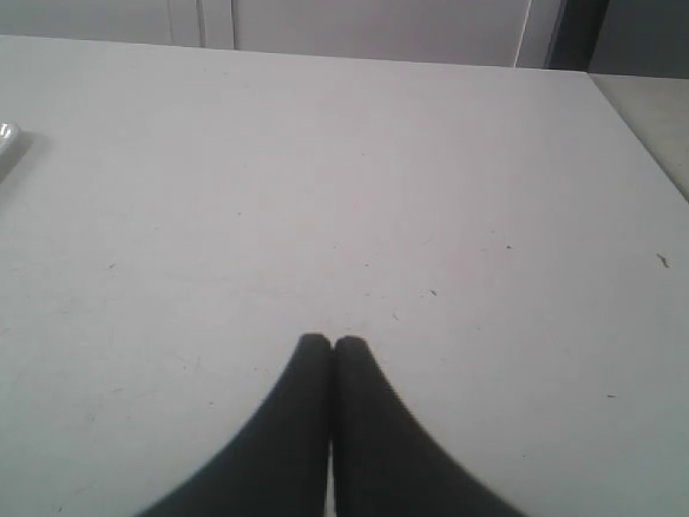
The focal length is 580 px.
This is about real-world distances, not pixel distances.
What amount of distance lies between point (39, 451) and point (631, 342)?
331mm

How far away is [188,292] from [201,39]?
3.001 feet

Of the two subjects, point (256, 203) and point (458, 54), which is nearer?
point (256, 203)

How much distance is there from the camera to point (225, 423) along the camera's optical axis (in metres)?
0.30

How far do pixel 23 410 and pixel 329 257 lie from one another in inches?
7.91

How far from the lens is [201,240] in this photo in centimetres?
41.0

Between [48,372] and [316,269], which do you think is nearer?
[48,372]

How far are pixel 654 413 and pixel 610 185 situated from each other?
0.24 meters

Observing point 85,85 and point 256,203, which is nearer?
point 256,203

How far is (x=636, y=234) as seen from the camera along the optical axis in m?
0.45

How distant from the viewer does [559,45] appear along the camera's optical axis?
1.11m

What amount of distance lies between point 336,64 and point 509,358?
1.512 feet

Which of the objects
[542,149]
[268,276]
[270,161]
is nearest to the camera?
[268,276]

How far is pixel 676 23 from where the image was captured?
0.88m

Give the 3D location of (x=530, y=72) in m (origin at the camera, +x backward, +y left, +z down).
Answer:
(-0.700, -0.224, -0.225)

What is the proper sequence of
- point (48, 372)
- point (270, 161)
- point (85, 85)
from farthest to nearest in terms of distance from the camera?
point (85, 85) → point (270, 161) → point (48, 372)

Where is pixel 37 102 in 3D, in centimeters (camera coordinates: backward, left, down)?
(-56.0, 30.1, -15.3)

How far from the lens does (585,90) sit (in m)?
0.67

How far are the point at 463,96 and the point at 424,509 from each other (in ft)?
2.03

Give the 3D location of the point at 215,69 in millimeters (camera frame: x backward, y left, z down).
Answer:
(-652, 148, -216)

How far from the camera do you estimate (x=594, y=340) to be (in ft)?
1.19

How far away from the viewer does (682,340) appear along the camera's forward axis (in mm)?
367

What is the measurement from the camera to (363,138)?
54.5 cm
